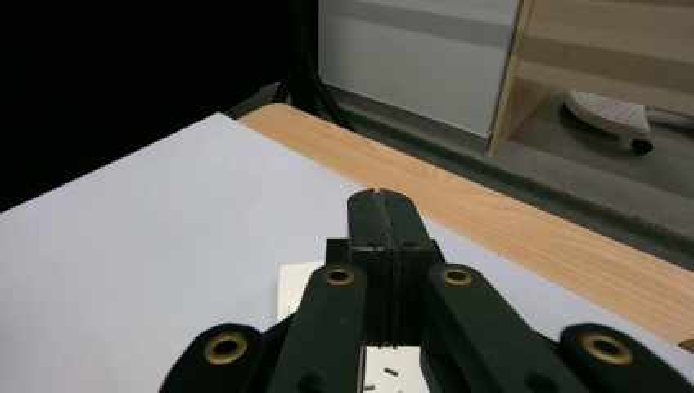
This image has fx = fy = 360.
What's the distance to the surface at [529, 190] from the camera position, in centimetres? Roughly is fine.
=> Approx. 127 centimetres.
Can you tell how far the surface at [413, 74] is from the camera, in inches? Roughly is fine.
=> Approx. 58 inches.
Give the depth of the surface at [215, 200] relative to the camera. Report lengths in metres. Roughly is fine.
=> Approx. 0.36 metres.
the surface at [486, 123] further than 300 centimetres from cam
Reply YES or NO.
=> NO.
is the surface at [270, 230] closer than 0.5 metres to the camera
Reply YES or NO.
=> YES.
